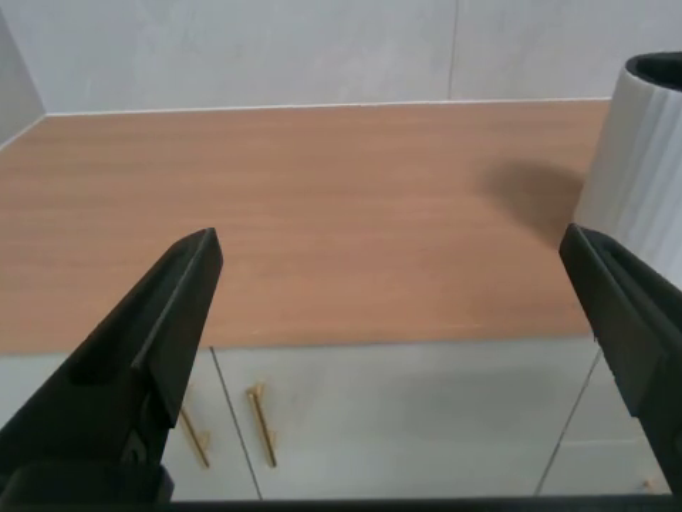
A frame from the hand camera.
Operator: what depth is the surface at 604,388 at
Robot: Approx. 20.1 inches
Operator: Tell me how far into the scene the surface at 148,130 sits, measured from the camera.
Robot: Approx. 33.3 inches
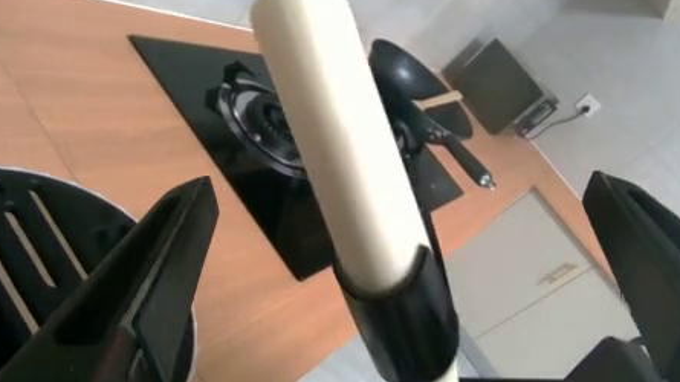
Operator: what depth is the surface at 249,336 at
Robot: Approx. 20.1 inches
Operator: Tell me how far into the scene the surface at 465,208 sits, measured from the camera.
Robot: Approx. 45.9 inches
